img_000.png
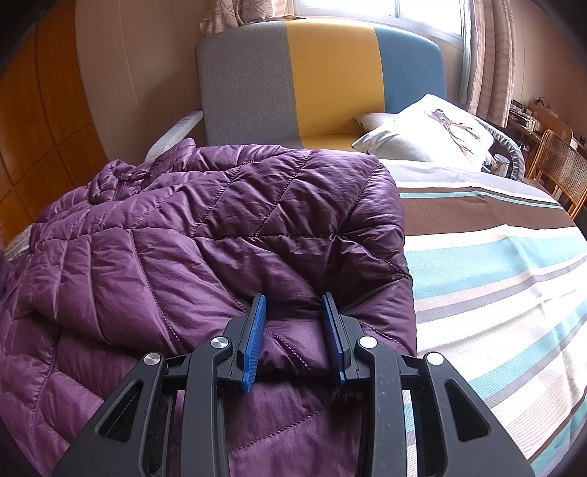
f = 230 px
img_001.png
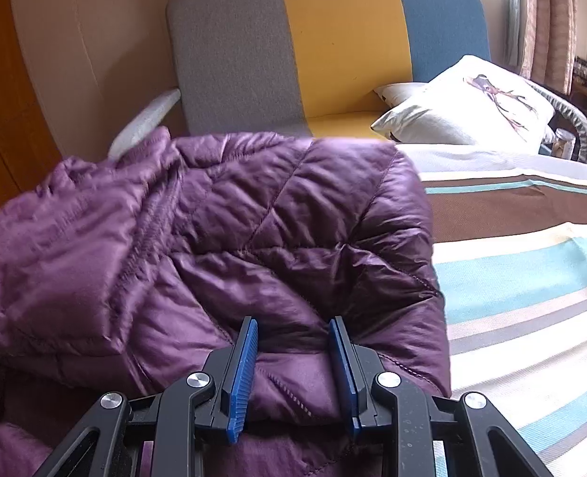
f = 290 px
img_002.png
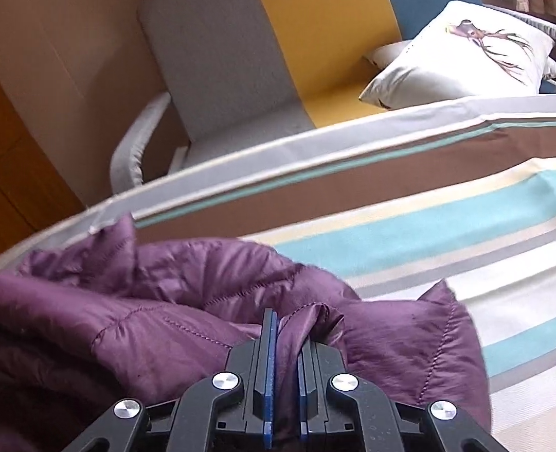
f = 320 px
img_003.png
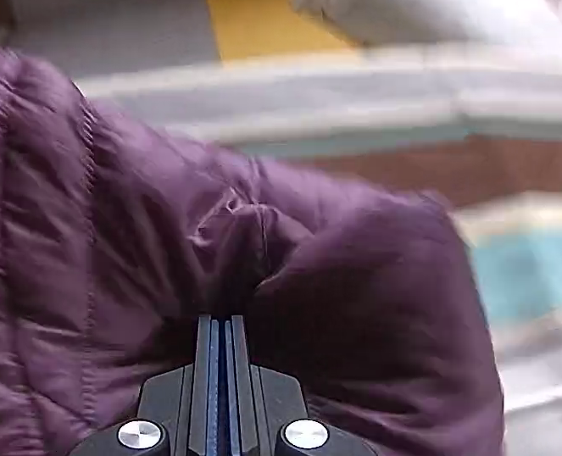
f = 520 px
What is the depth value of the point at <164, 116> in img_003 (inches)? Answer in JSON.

{"result_in": 11.9}

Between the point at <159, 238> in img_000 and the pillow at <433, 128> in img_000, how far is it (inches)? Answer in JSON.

{"result_in": 25.9}

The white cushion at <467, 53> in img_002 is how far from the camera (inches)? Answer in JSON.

{"result_in": 18.6}

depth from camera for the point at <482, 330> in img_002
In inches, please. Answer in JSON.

{"result_in": 5.1}

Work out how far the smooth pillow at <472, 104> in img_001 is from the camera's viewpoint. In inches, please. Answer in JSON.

{"result_in": 18.8}

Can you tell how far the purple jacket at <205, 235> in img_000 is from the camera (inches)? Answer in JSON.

{"result_in": 5.4}

